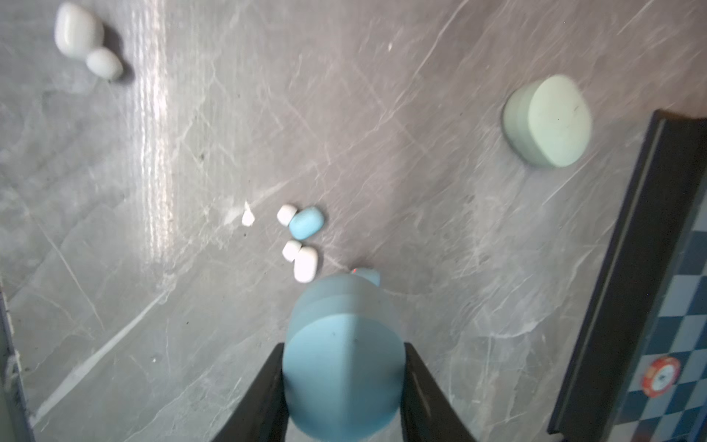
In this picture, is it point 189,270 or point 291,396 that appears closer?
point 291,396

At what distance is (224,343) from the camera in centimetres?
16.4

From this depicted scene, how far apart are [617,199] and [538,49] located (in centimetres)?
15.2

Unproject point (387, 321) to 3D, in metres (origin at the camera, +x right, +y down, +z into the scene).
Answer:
(0.014, 0.033, 0.081)

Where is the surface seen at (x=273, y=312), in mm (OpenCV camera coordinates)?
(-49, 62, 167)

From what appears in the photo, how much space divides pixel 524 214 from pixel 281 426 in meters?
0.214

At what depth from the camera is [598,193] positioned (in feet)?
0.701

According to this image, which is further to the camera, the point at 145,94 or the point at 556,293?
the point at 556,293

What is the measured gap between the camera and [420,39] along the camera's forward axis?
0.151 m

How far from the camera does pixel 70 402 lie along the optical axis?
0.494 ft

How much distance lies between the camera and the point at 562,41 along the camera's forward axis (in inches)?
6.87

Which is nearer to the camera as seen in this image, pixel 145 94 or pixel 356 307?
pixel 356 307

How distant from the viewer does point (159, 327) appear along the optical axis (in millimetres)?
153

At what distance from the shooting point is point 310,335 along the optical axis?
77mm

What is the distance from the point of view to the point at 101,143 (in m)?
0.127

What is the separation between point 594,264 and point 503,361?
120mm

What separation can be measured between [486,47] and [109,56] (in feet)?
0.689
